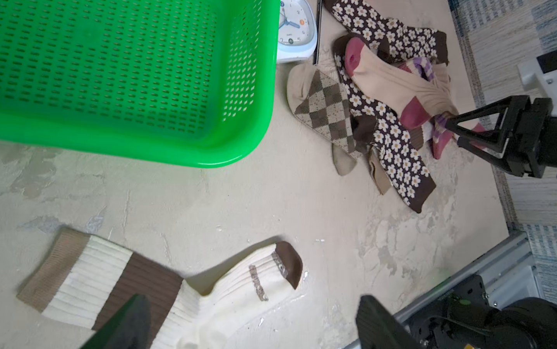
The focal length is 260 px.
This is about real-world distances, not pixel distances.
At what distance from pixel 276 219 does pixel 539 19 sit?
62.6 cm

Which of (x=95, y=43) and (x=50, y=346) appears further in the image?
(x=95, y=43)

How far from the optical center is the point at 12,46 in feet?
0.761

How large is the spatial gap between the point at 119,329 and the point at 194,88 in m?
0.280

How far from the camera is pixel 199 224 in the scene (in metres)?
0.303

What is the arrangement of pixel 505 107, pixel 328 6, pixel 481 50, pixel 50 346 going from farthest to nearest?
pixel 481 50
pixel 328 6
pixel 505 107
pixel 50 346

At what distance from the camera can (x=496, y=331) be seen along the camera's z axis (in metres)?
0.392

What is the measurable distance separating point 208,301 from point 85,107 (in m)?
0.239

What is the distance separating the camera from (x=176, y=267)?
28.9 centimetres

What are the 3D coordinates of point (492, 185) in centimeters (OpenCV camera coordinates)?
(44.8, 2.0, 58.0)

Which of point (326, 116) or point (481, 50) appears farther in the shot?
point (481, 50)

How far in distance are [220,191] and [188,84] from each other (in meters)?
0.129

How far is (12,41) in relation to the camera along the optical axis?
0.762 feet

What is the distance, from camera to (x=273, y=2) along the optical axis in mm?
266

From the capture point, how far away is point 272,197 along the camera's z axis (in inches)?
13.68

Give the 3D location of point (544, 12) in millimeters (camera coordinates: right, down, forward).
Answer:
(500, -288, 512)

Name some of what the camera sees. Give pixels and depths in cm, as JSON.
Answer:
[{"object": "argyle sock", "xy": [328, 107], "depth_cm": 38.3}, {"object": "cream sock", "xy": [162, 289], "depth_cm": 27.9}]

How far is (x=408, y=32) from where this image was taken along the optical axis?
49.7 cm
